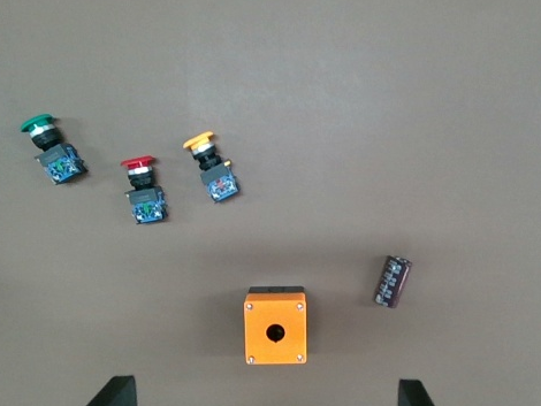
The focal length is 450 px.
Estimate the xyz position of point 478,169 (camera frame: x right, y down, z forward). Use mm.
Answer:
(261, -42, 545)

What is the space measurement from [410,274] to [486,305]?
0.366ft

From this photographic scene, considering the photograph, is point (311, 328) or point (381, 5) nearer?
point (381, 5)

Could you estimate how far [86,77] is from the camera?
1.834ft

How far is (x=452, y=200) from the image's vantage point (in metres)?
0.551

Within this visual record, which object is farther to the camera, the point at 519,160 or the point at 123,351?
the point at 123,351

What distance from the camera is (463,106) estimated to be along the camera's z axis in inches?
21.21

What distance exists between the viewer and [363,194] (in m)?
0.556

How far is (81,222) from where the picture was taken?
1.894 feet

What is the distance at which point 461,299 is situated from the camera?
1.845 ft

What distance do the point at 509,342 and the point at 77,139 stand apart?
24.23 inches

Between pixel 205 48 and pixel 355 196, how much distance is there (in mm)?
254

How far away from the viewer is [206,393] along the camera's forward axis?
23.31 inches

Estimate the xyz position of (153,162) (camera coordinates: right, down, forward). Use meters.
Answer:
(-0.143, -0.049, 0.565)

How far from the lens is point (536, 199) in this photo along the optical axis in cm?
54.5

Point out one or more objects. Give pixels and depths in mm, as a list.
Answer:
- green button (47, 146): 550 mm
- orange box (275, 326): 525 mm

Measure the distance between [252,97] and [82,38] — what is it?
0.213m
